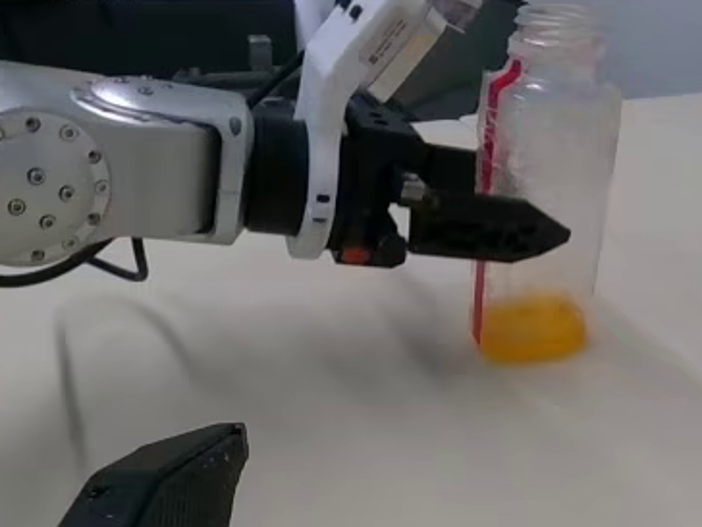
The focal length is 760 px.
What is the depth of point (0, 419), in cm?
33.3
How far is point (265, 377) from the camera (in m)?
0.36
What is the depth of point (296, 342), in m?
0.38
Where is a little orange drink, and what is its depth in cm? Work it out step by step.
Position in the image: (529, 327)
Edge pixels: (539, 361), (555, 6)
Size in the image = sqrt((555 - 539)^2 + (361 - 6)^2) = 355 px
Actual size ≈ 15.9 cm
Depth = focal length * actual size / size in the image = 760 * 15.9 / 355 = 34.0 cm
